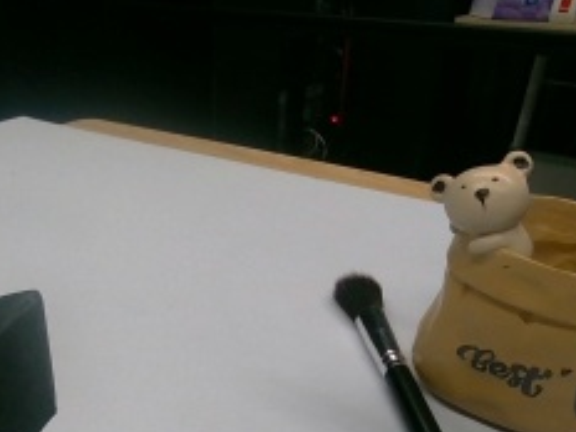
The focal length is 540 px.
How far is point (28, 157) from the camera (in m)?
0.52
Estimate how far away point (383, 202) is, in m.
0.43
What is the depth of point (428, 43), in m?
1.06
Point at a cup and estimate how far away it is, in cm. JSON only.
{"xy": [542, 321], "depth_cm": 18.7}
